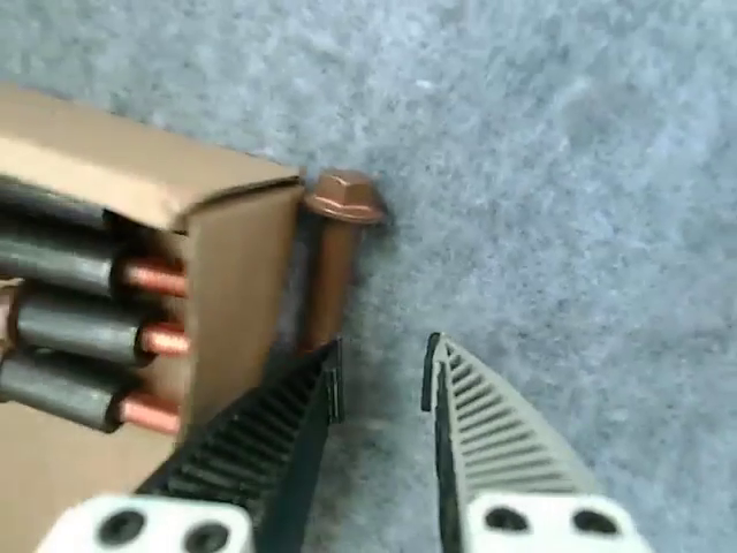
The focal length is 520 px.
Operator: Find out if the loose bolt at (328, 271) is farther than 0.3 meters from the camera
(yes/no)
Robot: No.
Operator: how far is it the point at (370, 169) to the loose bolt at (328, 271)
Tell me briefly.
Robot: Roughly 0.029 meters.
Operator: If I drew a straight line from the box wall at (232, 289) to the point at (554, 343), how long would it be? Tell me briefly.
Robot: Approximately 0.089 meters.
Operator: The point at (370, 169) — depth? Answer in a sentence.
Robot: The camera is 0.137 meters from the point at (370, 169).
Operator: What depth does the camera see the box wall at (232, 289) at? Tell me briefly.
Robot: Roughly 0.103 meters.
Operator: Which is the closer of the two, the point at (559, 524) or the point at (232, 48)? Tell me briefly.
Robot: The point at (559, 524), I think.
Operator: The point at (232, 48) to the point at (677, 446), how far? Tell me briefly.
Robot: 0.161 meters or so.
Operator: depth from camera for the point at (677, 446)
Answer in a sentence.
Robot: It's 0.145 meters away.
